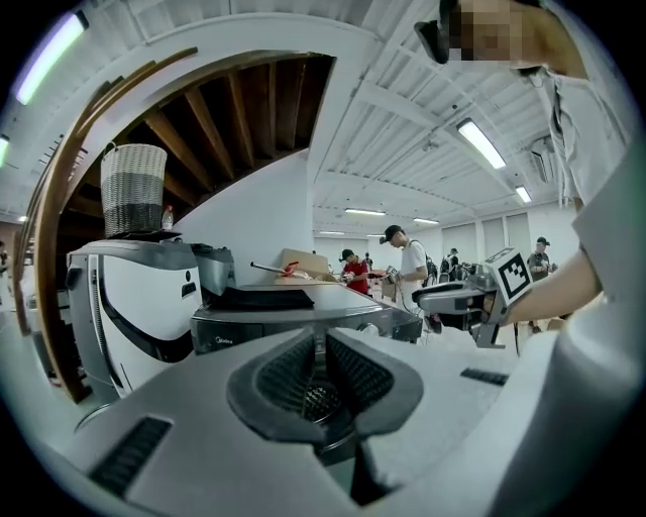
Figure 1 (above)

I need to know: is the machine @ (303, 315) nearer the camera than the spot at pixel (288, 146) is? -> yes
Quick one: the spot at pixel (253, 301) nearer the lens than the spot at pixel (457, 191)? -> yes
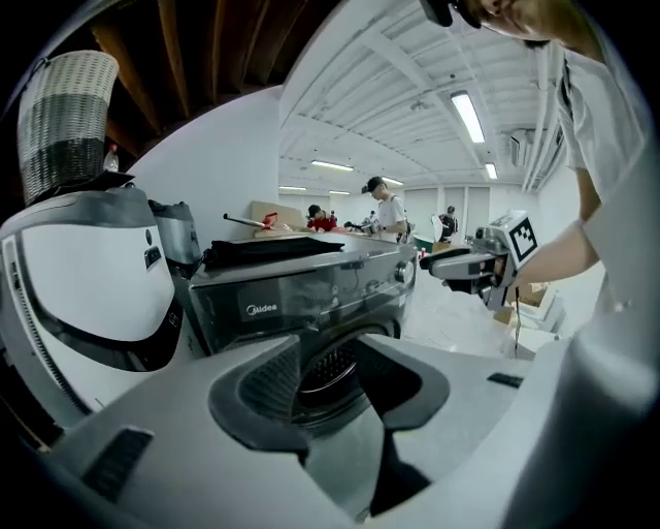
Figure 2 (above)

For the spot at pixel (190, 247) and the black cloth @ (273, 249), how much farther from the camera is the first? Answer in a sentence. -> The depth offset of the spot at pixel (190, 247) relative to the black cloth @ (273, 249) is 0.50 metres.
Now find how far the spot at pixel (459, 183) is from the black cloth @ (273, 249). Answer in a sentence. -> Measured in 3D, the distance from the black cloth @ (273, 249) to the spot at pixel (459, 183) is 6.70 metres.
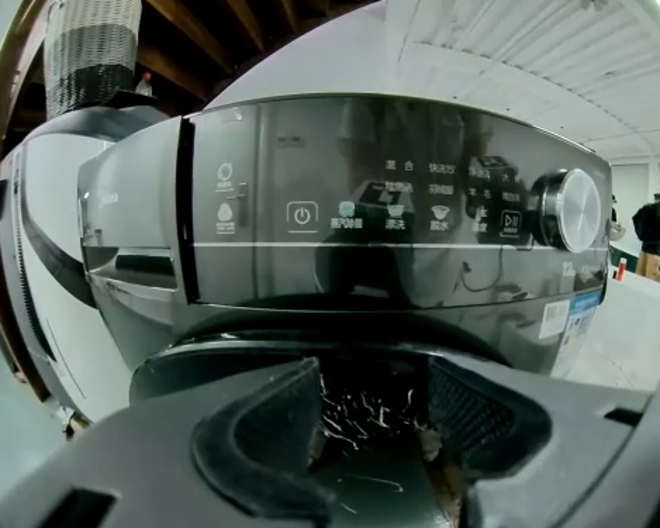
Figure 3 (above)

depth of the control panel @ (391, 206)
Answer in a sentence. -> The camera sees the control panel @ (391, 206) at a depth of 0.12 metres.
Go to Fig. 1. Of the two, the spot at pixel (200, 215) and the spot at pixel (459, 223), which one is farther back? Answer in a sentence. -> Comparing how far the spot at pixel (200, 215) and the spot at pixel (459, 223) are from the camera, the farther is the spot at pixel (459, 223).
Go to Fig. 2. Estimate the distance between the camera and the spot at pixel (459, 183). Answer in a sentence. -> From where the picture was taken, the spot at pixel (459, 183) is about 4.17 metres away.
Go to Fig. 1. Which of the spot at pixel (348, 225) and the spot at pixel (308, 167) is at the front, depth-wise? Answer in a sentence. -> Out of the spot at pixel (348, 225) and the spot at pixel (308, 167), closest to the camera is the spot at pixel (308, 167).
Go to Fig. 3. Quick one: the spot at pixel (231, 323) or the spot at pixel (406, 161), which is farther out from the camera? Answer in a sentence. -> Given the spot at pixel (406, 161) and the spot at pixel (231, 323), the farther one from the lens is the spot at pixel (231, 323).
